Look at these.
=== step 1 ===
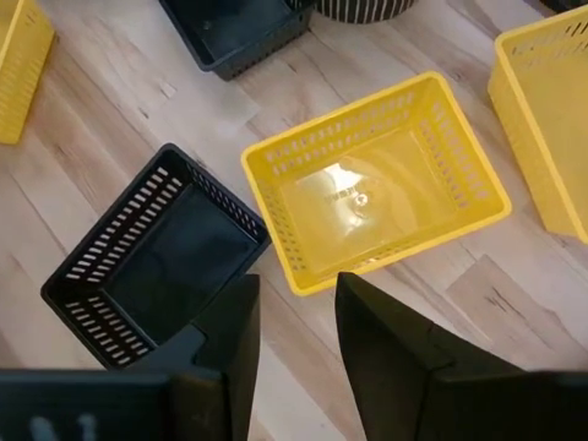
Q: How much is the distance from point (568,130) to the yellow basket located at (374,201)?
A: About 0.159 m
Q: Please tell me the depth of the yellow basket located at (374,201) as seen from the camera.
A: About 0.333 m
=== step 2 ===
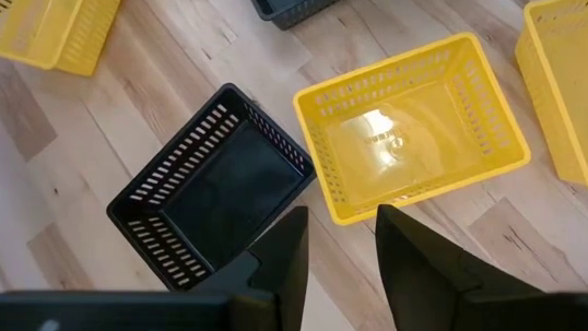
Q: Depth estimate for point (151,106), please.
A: About 0.378 m
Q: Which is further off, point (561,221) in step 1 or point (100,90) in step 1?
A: Point (100,90) in step 1
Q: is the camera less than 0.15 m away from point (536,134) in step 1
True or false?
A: False
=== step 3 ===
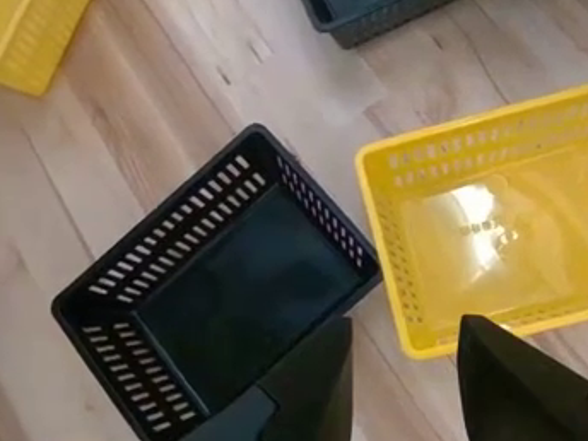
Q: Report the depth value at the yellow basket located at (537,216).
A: About 0.316 m
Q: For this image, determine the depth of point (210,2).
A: About 0.404 m
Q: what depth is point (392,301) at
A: About 0.267 m
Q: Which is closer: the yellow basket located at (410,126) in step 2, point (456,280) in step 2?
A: Point (456,280) in step 2
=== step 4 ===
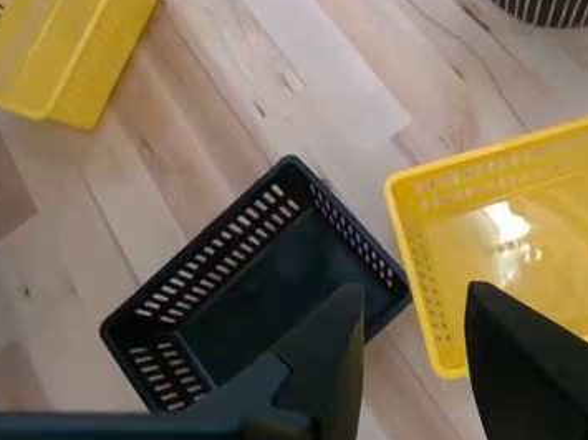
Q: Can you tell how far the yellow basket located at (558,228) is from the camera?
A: About 0.315 m
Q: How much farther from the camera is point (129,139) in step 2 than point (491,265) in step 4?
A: 0.055 m
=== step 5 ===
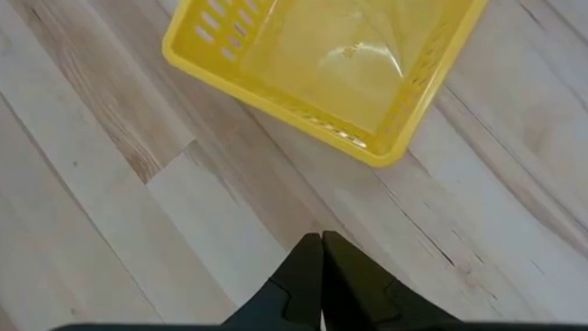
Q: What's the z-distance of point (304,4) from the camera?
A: About 0.214 m
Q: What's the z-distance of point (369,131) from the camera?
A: About 0.204 m
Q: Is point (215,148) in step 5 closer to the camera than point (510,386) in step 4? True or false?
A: False
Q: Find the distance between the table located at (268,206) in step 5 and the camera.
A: About 0.214 m
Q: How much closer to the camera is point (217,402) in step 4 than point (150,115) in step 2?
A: 0.314 m
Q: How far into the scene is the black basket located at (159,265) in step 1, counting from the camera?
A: About 0.338 m
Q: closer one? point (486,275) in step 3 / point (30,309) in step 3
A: Point (486,275) in step 3
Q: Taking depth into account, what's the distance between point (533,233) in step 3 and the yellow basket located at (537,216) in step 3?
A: About 0.011 m
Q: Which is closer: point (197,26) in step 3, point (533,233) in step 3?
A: Point (533,233) in step 3
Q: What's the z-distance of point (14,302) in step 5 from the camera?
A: About 0.243 m
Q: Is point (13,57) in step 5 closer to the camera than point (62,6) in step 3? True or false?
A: True
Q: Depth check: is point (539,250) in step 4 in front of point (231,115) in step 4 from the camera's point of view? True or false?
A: True
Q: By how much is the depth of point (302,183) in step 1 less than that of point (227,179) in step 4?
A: 0.051 m
